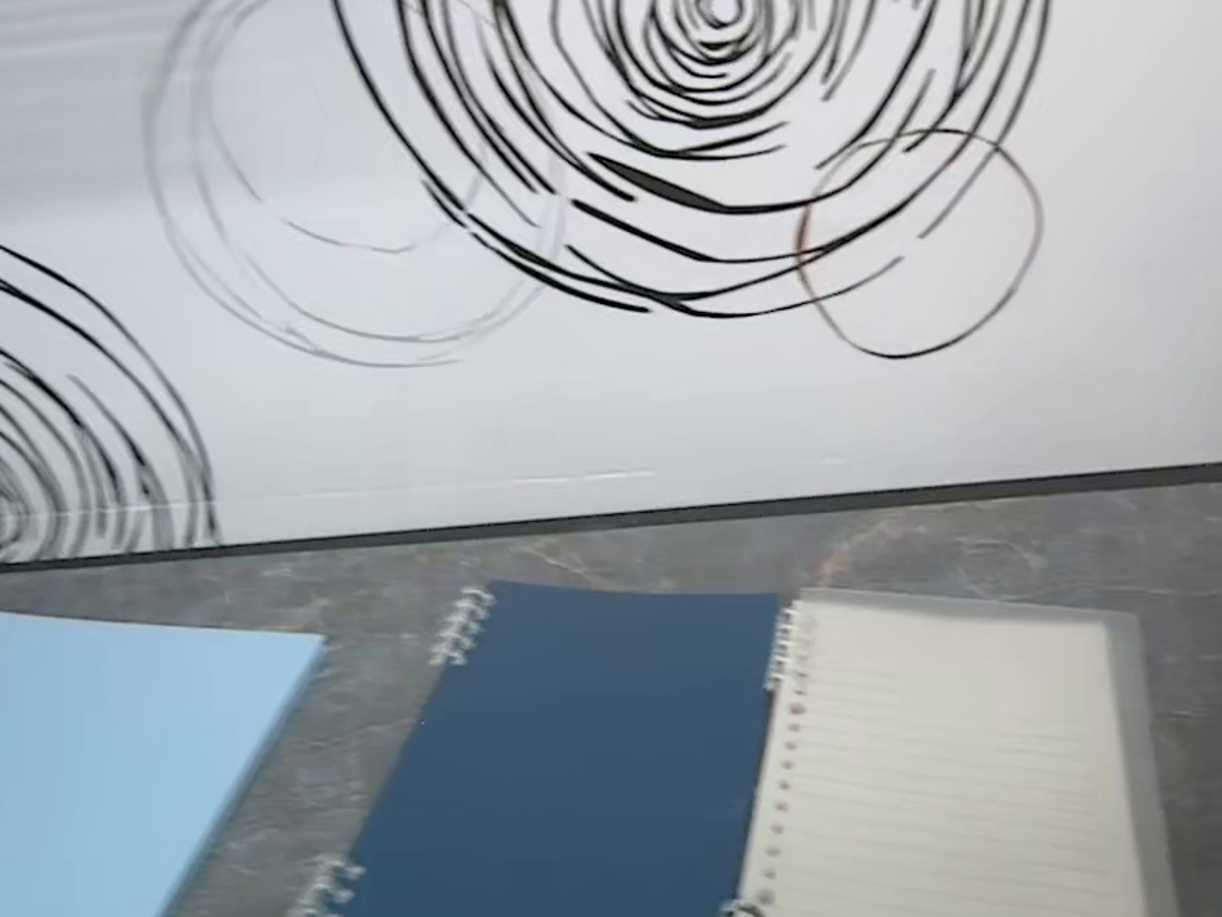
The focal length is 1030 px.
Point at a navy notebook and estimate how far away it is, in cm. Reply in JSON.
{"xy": [522, 903], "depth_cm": 38.2}
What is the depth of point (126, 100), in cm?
48.6
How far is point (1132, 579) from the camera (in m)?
0.50
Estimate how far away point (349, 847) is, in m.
0.41
